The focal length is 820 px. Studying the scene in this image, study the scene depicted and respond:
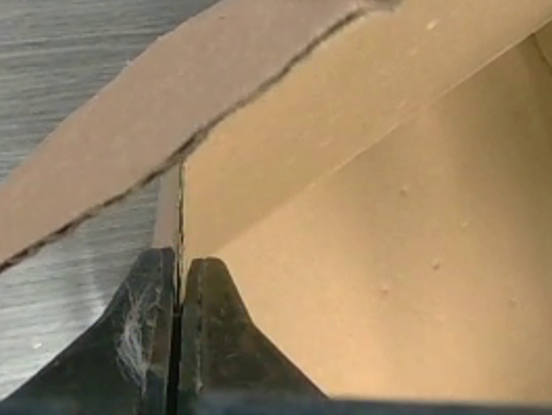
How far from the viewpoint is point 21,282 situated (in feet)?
1.149

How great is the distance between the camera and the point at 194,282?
0.414 feet

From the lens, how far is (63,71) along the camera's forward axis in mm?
356

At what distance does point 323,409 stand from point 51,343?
33.8cm

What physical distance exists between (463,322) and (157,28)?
201 mm

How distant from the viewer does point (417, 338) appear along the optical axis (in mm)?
397

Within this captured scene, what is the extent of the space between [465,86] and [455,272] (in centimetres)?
9.0

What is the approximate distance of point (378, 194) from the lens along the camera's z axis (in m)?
0.391

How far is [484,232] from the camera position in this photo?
0.411 meters

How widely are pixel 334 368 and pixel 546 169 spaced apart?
14.7 centimetres

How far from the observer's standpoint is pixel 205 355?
96mm

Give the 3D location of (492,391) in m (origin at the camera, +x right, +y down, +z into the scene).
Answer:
(0.103, 0.088, 0.409)

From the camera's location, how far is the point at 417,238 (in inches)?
15.67

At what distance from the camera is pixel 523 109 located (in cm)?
41.8

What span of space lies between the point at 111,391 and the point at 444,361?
336 millimetres

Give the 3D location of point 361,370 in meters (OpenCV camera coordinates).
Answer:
(0.038, 0.075, 0.387)

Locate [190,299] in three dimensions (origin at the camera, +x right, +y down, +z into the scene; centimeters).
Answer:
(-1.3, 1.3, 11.9)

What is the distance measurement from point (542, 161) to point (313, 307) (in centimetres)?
14.0
